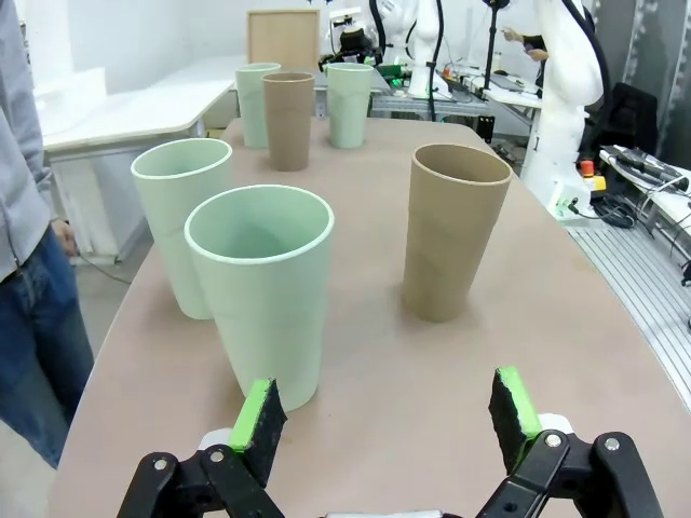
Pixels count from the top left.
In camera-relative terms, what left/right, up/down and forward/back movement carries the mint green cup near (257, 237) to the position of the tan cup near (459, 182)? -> Right 5.8 inches; up 1.6 inches; forward 0.3 inches.
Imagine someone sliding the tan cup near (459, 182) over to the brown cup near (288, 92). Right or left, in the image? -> Left.
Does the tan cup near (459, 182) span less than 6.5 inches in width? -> Yes.
